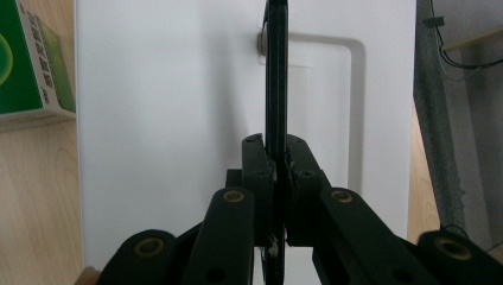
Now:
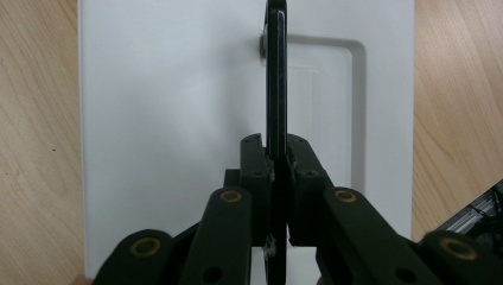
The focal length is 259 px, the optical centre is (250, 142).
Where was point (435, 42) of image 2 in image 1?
hidden
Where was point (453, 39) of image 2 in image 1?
hidden
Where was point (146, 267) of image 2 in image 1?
on the gripper
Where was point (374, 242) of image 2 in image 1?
on the gripper
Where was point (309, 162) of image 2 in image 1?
on the gripper
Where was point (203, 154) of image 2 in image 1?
hidden
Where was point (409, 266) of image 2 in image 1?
on the gripper
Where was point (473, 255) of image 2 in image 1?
on the gripper
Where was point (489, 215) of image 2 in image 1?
out of view
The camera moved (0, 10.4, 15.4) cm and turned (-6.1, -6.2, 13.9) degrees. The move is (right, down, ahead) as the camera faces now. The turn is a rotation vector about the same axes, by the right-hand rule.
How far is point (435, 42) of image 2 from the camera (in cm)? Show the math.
In image 1: hidden, so can't triangulate
Depth ~ 18.3 cm
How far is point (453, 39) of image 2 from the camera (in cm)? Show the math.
In image 1: hidden, so can't triangulate
Depth ~ 18.6 cm
